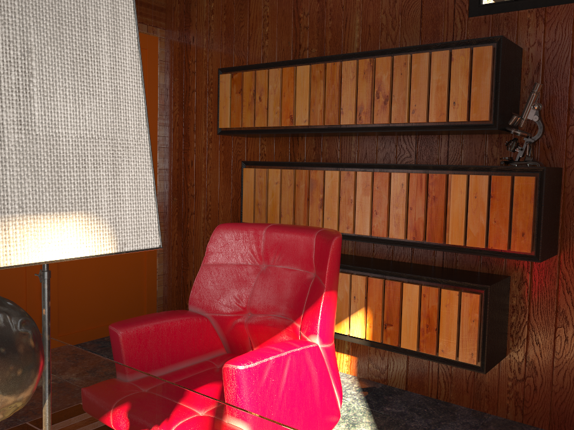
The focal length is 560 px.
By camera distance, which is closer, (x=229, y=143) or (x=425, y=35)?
(x=425, y=35)

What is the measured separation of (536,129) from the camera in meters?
2.52

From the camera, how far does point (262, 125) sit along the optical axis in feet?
10.2

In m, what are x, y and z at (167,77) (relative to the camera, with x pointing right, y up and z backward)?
(-0.86, 0.99, -4.05)

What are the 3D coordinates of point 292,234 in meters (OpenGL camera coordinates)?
(0.02, -0.07, -2.08)

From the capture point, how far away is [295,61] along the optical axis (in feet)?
9.76

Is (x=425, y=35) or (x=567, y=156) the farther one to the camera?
(x=425, y=35)

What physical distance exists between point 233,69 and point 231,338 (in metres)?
1.72

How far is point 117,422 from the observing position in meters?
1.19

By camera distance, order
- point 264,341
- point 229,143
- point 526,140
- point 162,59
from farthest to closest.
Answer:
point 162,59 > point 229,143 > point 526,140 > point 264,341

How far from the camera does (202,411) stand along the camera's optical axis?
1255 millimetres

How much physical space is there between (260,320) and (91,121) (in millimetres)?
1667

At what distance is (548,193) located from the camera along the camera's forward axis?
230cm

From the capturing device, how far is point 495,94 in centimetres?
235

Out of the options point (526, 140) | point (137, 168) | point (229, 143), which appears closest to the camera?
point (137, 168)

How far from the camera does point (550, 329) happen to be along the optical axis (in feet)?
8.33

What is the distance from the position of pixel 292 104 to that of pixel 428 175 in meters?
0.85

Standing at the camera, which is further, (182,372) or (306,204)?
(306,204)

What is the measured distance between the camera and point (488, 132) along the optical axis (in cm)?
255

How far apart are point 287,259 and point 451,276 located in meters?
0.92

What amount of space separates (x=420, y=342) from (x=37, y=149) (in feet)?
7.73

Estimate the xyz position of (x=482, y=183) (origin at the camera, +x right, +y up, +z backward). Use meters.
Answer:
(0.83, 0.13, -2.38)

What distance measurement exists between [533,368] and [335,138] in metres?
1.56
